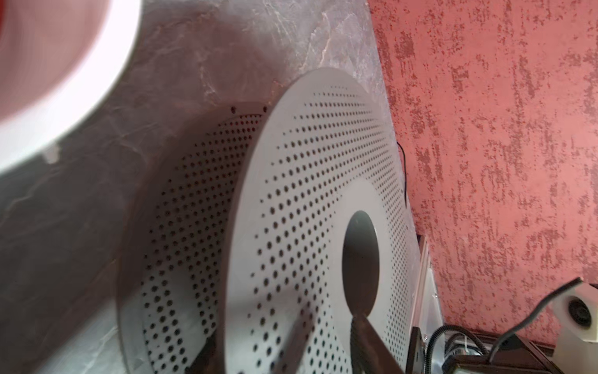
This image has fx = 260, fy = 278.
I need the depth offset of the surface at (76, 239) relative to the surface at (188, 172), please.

-3.6 centimeters.

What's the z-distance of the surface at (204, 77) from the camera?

14.7 centimeters.

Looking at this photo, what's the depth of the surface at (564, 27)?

37.1 centimeters.

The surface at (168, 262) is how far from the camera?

12.0 centimeters.

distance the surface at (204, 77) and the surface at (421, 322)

56.1 centimeters.

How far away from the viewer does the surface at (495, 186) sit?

50.7 centimeters.

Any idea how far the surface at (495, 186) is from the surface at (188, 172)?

56.9 centimeters.

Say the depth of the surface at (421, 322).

52.0 centimeters.

